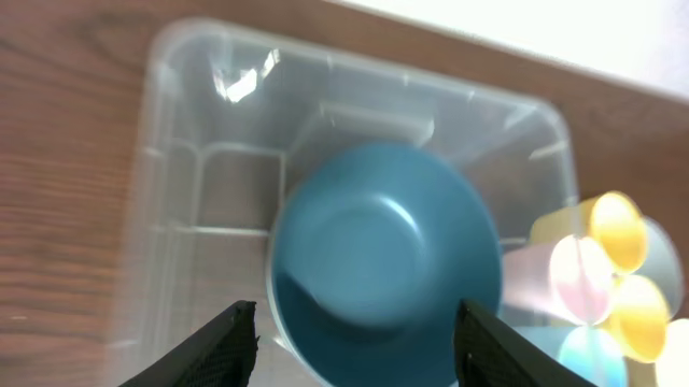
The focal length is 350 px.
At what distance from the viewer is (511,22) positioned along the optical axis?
0.425 meters

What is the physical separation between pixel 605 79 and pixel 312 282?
1.880ft

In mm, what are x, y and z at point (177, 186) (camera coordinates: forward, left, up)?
(281, 137, 6)

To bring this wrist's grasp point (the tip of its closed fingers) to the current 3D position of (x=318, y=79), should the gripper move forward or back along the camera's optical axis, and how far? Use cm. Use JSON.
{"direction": "forward", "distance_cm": 11.7}

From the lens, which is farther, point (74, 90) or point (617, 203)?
point (617, 203)

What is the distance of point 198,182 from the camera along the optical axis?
0.287 m

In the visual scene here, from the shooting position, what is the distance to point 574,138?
1.593ft

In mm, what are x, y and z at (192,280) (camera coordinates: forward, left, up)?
(269, 119, -66)

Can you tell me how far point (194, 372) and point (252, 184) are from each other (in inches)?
9.81

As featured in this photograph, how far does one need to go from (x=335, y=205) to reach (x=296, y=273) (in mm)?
64

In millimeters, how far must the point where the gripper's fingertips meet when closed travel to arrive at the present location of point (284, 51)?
150

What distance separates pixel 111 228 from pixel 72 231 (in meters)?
0.024

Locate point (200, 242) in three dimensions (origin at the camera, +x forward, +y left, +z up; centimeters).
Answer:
(27.7, 11.6, -3.8)

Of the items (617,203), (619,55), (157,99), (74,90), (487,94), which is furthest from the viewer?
(619,55)

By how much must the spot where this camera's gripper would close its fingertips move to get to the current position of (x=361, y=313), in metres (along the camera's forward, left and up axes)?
(0.191, -0.013, -0.064)

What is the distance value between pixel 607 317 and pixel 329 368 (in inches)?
10.56

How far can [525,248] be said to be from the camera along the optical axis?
1.000ft

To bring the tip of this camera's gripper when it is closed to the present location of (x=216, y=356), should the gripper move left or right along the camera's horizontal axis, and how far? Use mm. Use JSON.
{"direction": "left", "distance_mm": 25}

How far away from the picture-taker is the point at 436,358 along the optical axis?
0.243 m

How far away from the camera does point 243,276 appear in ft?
0.928

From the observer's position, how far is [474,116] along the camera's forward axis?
254 millimetres

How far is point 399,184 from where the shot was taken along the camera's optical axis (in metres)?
0.286

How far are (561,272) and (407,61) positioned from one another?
10.69 inches

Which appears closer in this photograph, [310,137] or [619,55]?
[310,137]

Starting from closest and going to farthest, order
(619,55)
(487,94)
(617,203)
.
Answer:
1. (487,94)
2. (617,203)
3. (619,55)

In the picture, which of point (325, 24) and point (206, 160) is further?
point (325, 24)

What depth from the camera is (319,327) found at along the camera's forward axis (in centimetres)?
25.7
